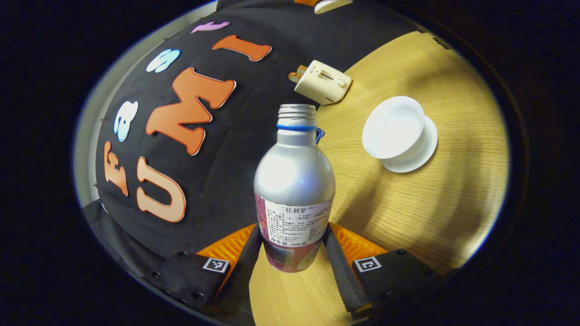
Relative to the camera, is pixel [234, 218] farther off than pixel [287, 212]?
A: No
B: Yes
B
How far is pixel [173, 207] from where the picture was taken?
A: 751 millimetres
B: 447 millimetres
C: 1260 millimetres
B
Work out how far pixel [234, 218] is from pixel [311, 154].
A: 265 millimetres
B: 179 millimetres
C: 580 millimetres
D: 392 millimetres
C
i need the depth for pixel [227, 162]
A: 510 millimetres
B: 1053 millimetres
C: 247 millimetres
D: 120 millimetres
A
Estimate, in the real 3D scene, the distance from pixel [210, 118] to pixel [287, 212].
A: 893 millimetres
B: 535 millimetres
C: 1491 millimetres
B
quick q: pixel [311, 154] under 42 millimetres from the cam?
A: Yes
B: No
B
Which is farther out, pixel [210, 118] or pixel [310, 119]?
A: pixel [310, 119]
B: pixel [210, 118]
B
